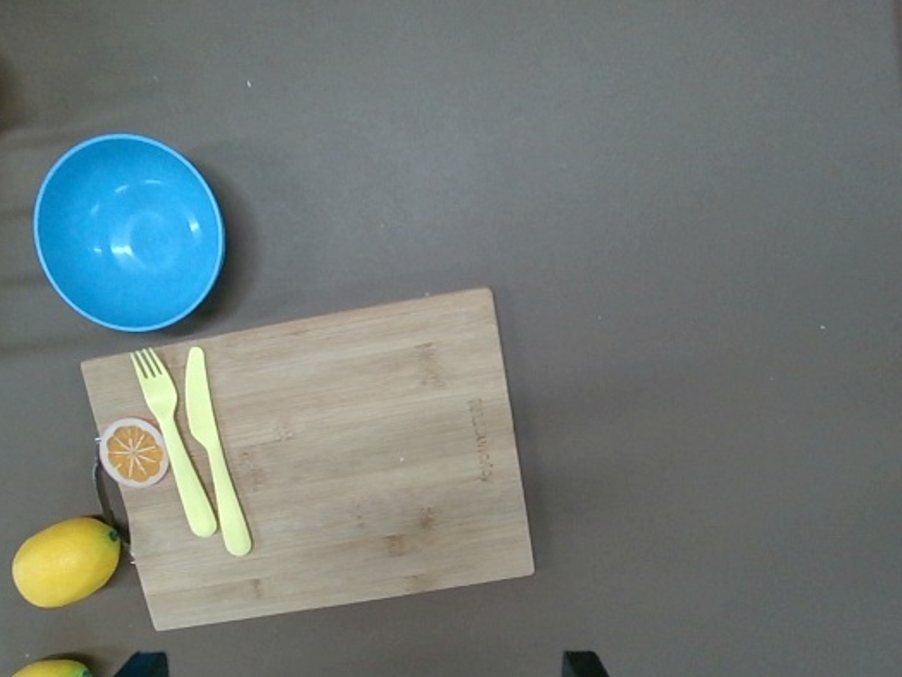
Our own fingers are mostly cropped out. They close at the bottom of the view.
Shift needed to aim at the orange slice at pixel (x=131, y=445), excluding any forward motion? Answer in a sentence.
You'd go 21 cm left and 0 cm up.
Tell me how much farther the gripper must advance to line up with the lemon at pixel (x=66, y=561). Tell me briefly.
Roughly 35 cm ahead of the tips.
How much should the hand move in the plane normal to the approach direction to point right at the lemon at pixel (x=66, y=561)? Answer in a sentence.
In gripper coordinates, pointing the fingers straight at the lemon at pixel (x=66, y=561) calls for a shift of 26 cm left and 8 cm down.
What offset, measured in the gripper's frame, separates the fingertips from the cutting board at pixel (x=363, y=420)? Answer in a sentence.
Head 3 cm left, 3 cm up and 37 cm forward.
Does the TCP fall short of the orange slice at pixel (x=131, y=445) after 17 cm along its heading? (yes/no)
Yes.
